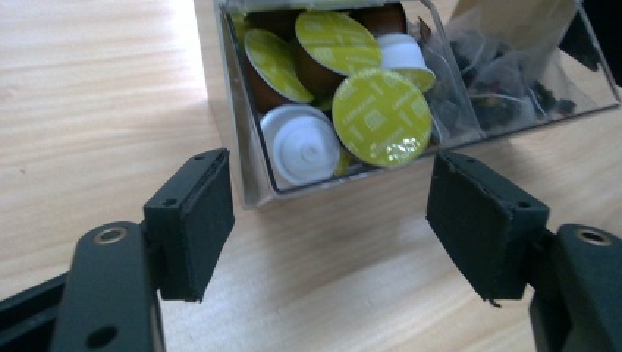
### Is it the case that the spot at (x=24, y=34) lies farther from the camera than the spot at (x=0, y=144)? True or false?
True

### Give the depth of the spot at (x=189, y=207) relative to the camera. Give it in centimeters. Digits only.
7.3

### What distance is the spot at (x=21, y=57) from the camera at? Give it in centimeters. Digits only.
29.4

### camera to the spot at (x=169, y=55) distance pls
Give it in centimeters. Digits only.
32.3

